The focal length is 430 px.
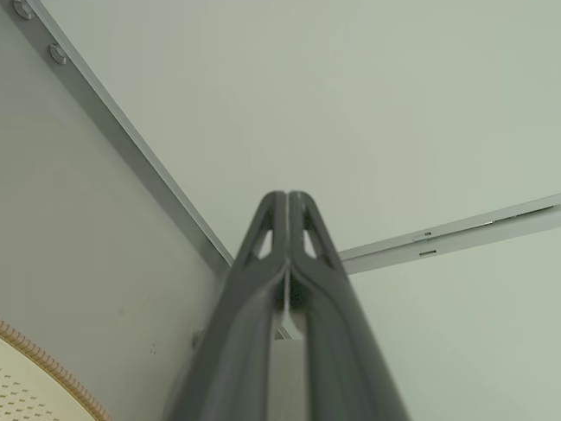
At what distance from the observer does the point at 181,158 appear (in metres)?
0.76

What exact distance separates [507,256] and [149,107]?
741 mm

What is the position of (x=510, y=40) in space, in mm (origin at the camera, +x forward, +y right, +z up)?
(585, 326, 241)

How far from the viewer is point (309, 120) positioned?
69.4 centimetres

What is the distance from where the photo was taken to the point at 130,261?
732 millimetres

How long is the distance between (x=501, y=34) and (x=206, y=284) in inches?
28.22

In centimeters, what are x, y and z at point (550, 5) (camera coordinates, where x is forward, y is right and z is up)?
(54.8, 36.3, 27.5)

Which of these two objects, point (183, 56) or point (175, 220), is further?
point (175, 220)

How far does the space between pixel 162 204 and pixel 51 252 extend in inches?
11.18

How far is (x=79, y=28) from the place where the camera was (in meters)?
0.61

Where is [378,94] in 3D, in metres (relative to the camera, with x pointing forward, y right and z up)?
(0.655, 0.153, 0.181)

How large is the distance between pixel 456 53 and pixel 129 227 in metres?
0.60

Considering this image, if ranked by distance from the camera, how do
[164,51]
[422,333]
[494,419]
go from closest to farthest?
[164,51] → [422,333] → [494,419]

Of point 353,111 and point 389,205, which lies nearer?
point 353,111

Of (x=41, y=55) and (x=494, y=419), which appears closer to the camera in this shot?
(x=41, y=55)

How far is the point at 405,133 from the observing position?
69.8cm

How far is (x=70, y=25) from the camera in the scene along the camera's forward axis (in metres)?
0.61

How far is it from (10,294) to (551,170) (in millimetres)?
840

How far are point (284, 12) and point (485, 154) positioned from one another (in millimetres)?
408

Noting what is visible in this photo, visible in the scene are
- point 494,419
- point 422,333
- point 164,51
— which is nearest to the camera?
point 164,51

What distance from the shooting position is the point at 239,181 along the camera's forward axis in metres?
0.79

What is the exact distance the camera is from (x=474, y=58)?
1.992 ft

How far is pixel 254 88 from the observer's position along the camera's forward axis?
2.170 feet
